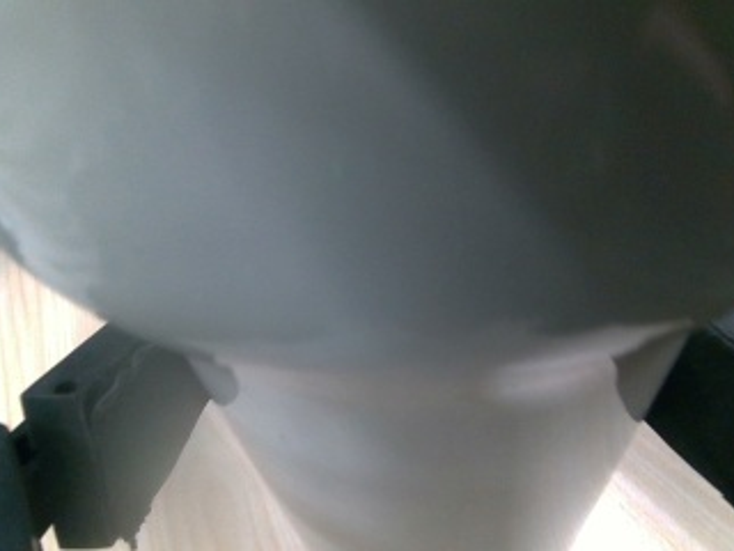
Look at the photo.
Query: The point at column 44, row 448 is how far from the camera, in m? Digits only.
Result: 0.064
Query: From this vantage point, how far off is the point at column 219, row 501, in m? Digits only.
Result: 0.170
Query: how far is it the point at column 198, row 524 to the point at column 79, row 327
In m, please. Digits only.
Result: 0.128
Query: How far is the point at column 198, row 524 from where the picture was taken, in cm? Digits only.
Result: 16.4
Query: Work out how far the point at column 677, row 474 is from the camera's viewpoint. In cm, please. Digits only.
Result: 15.7
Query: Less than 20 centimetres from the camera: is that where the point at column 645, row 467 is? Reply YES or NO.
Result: YES
